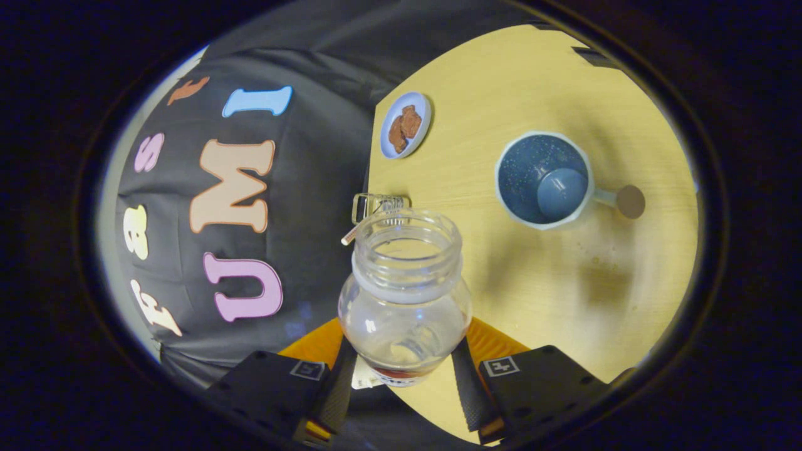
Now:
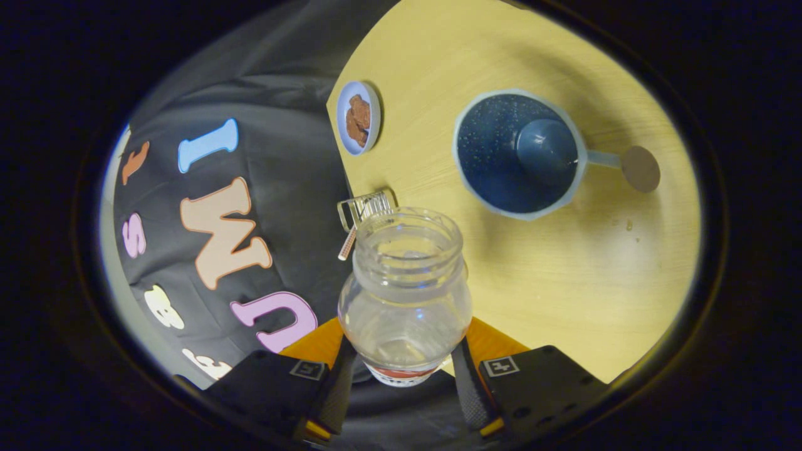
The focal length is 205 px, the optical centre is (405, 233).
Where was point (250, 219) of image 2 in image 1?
[263, 181]
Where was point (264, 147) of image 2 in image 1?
[305, 123]
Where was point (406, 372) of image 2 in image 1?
moved
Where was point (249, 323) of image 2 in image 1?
[214, 280]
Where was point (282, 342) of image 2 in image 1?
[239, 311]
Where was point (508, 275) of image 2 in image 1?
[490, 298]
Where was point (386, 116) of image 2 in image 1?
[431, 132]
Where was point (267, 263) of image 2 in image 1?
[260, 228]
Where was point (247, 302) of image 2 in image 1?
[222, 259]
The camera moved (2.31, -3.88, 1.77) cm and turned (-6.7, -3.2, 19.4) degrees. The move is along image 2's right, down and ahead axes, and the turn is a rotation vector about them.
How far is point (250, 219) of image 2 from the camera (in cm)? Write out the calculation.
Same point in image 1: (263, 181)
Lens distortion: too large to triangulate
Estimated depth ≈ 55.2 cm
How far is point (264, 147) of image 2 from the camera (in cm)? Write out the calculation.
Same point in image 1: (305, 123)
Lens distortion: too large to triangulate
Estimated depth ≈ 55.2 cm
